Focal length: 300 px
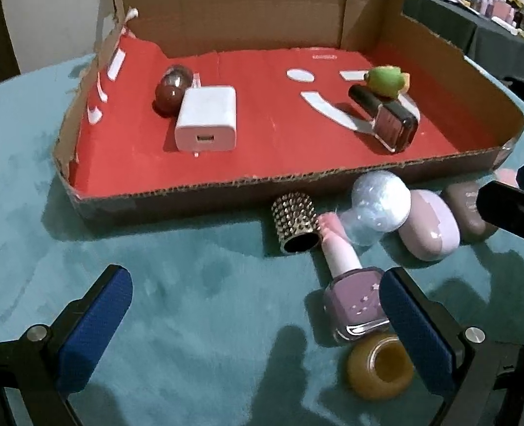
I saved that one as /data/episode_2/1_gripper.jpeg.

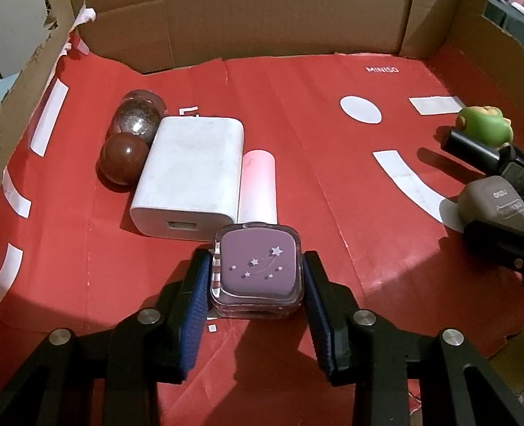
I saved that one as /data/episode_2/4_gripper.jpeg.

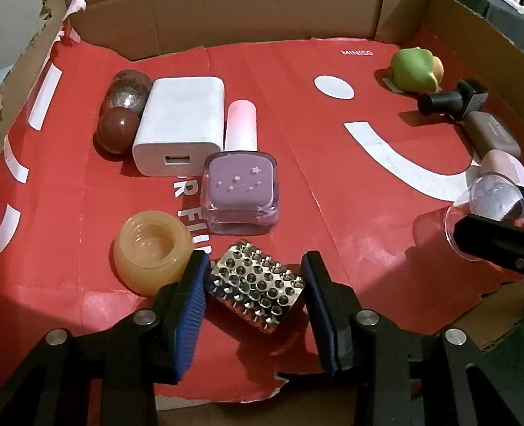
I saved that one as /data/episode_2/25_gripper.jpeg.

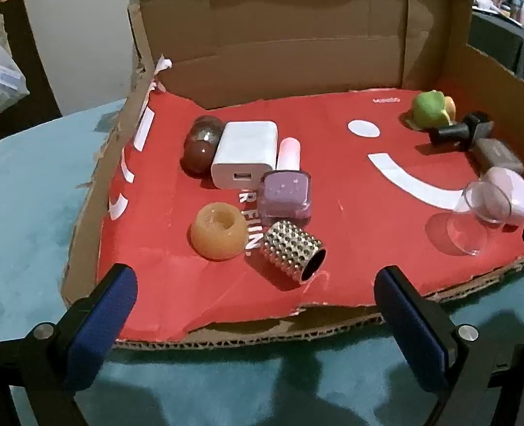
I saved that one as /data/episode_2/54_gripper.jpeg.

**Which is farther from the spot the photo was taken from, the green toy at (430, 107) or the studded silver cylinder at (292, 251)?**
the green toy

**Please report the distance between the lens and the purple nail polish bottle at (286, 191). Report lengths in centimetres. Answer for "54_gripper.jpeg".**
approx. 19.2 centimetres

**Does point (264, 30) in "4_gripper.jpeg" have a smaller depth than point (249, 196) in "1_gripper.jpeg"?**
no

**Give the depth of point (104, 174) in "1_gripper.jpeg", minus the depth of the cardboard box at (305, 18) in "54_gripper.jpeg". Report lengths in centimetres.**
-7.6 centimetres

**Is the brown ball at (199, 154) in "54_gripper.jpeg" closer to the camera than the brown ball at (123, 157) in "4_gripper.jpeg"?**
no

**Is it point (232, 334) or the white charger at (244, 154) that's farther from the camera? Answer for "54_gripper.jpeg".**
the white charger at (244, 154)

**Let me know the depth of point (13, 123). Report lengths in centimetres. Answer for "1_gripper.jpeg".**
approx. 25.0 centimetres

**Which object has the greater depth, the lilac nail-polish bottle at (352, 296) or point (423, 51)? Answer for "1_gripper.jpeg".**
point (423, 51)

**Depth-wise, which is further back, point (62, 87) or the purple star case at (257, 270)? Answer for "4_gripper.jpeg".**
point (62, 87)

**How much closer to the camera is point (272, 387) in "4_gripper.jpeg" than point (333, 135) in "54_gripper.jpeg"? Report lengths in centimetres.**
16.1 centimetres

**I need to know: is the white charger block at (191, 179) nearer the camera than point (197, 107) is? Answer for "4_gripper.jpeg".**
yes

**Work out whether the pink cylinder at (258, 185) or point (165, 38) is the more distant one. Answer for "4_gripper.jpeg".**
point (165, 38)

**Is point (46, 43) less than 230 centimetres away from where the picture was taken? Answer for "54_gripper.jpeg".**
yes

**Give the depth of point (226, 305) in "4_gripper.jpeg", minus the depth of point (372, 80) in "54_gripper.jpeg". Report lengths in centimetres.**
-20.4 centimetres

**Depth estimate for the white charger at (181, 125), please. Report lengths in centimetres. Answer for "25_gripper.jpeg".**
approx. 14.1 centimetres

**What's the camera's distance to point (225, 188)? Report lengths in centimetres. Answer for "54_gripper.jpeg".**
approx. 22.4 centimetres

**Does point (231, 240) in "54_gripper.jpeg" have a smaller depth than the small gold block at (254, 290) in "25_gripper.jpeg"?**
no

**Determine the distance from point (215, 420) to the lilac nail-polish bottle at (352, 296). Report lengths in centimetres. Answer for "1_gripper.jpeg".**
approx. 9.2 centimetres

